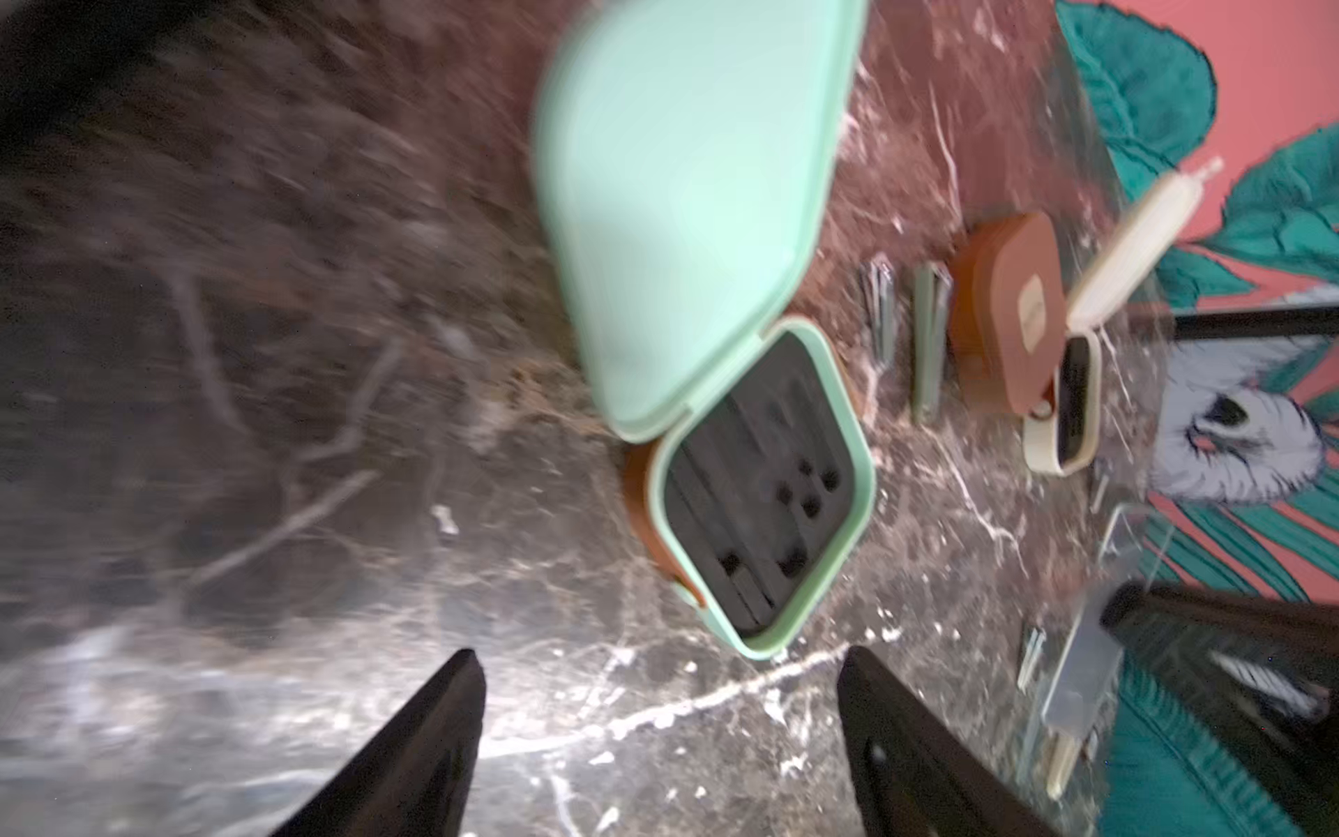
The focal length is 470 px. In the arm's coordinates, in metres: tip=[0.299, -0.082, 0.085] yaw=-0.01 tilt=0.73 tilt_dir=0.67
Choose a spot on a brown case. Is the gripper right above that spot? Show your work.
Brown case: at (1002, 317)
Spot straight below the gripper: (533, 565)
Gap right in the picture ≈ 0.277 m
Gap up in the picture ≈ 0.094 m
Picture right, in the arm's axes = (cos(yaw), sin(yaw)) = (cos(-0.01), sin(-0.01)) = (1.000, -0.010)
Picture up, in the arm's axes = (-sin(yaw), cos(yaw)) = (0.010, 1.000)
Move = gap right × picture right + gap up × picture up = 0.277 × (1.000, -0.010) + 0.094 × (0.010, 1.000) = (0.278, 0.091) m
New position = tip + move = (0.299, -0.082) + (0.278, 0.091) = (0.577, 0.009) m
Length of the move = √(0.278² + 0.091²) = 0.293 m
Lined up (within 0.02 m)? 0.293 ≥ 0.02, so no
